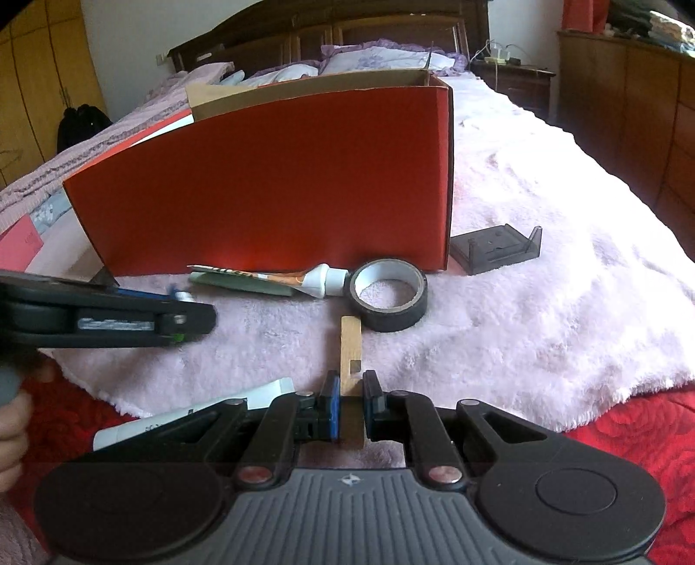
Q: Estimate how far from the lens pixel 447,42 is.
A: 1.344 m
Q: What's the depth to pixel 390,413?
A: 0.098 m
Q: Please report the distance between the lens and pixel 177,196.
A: 0.204 m
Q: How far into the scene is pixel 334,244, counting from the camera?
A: 0.214 m
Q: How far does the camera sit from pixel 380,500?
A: 0.050 m
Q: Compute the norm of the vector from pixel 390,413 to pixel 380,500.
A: 0.049 m
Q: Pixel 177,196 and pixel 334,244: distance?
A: 0.123 m
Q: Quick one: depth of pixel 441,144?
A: 0.156 m
